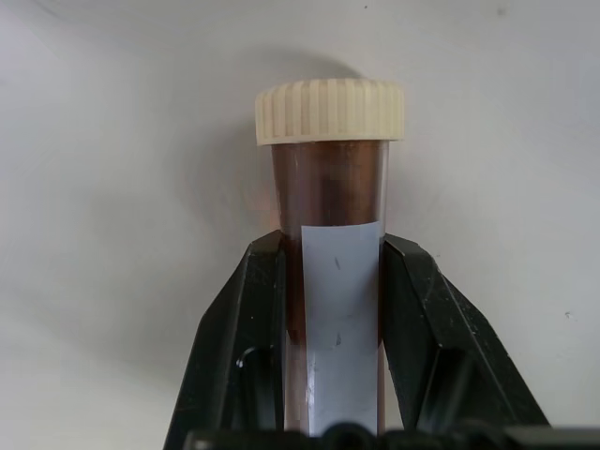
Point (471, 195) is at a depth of 10.6 cm.
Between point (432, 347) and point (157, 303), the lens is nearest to point (432, 347).
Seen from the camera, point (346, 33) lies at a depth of 9.5 cm.
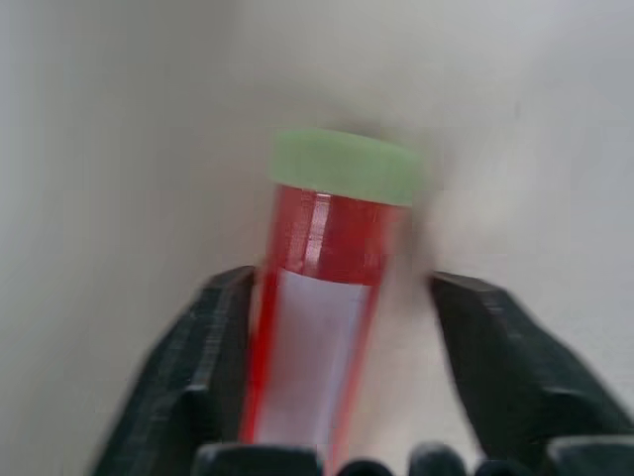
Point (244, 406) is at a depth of 8.4 cm.
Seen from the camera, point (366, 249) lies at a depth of 8.7 cm.
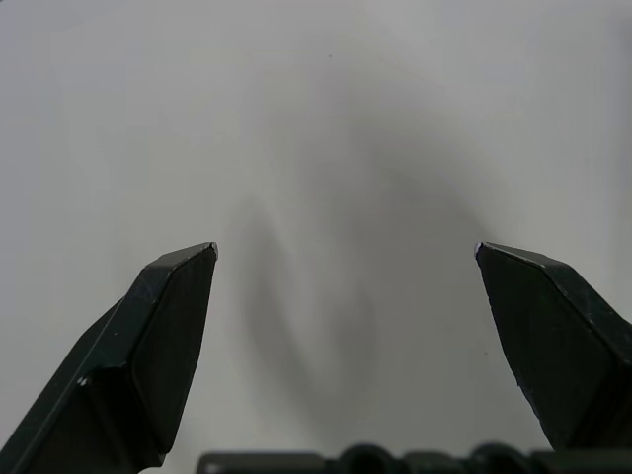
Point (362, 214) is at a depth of 15.1 cm.
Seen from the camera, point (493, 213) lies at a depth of 13.6 cm.
